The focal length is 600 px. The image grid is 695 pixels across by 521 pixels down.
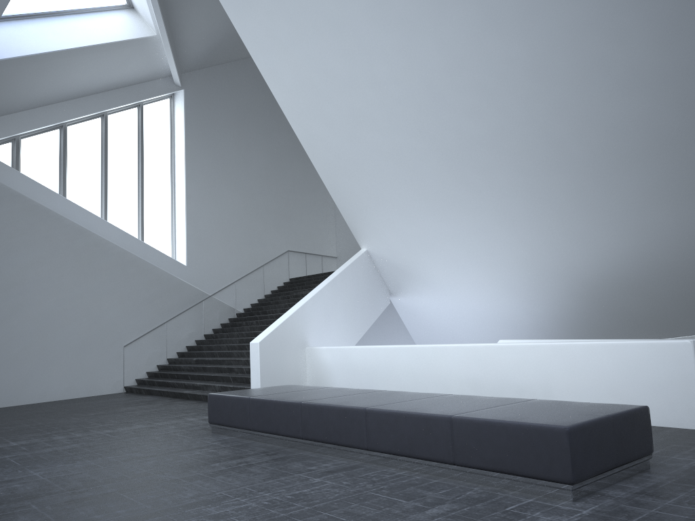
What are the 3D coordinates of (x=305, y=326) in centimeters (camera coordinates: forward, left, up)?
(1354, 94, -149)

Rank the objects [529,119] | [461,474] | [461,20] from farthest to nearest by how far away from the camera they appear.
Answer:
1. [529,119]
2. [461,20]
3. [461,474]

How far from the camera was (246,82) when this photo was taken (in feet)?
73.8

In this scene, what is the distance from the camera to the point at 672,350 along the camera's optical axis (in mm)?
7604

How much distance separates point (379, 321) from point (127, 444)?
16.6 meters

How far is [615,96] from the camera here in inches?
326

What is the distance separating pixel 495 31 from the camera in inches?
339

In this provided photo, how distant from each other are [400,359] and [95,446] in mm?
5419

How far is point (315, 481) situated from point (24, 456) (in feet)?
14.0

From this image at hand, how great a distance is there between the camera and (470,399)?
6658mm

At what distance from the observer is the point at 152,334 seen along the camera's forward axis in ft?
58.3

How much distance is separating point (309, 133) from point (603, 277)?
279 inches

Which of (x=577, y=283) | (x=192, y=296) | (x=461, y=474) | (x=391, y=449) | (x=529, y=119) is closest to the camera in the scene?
(x=461, y=474)

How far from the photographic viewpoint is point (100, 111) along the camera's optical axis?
672 inches

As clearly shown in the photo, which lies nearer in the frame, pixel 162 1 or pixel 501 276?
pixel 501 276

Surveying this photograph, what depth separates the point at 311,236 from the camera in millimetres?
24983

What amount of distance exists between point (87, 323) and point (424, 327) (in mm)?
9939

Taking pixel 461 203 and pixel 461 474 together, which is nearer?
pixel 461 474

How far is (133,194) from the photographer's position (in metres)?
18.5

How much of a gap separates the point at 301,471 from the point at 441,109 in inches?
273

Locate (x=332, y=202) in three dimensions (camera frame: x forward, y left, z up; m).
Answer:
(26.57, 0.64, 2.56)

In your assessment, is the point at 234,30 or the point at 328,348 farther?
the point at 234,30

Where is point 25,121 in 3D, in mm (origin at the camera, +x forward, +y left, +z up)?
(15188, 8127, 3502)
